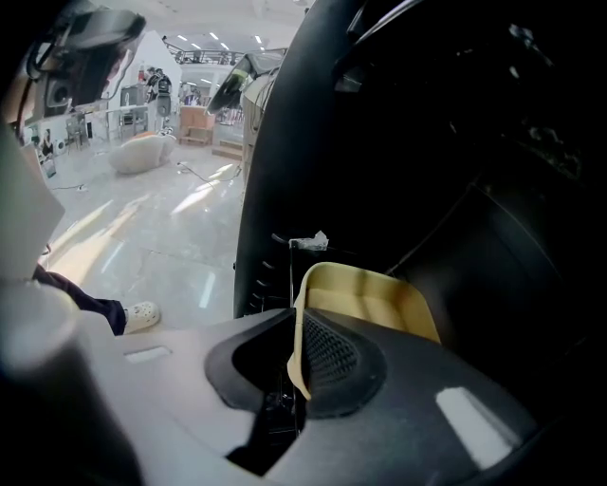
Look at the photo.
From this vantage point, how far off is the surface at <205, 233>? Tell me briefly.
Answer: Approximately 34.6 in.
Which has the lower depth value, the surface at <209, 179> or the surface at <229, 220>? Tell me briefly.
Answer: The surface at <229, 220> is the nearer one.
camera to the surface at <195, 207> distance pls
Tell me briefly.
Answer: The surface at <195, 207> sits about 39.8 in away.
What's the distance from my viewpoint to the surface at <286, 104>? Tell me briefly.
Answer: The depth is 4.3 in.
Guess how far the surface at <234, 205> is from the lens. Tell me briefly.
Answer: I'd say 47.0 in.
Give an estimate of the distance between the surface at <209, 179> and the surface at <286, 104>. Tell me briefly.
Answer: About 65.9 in.
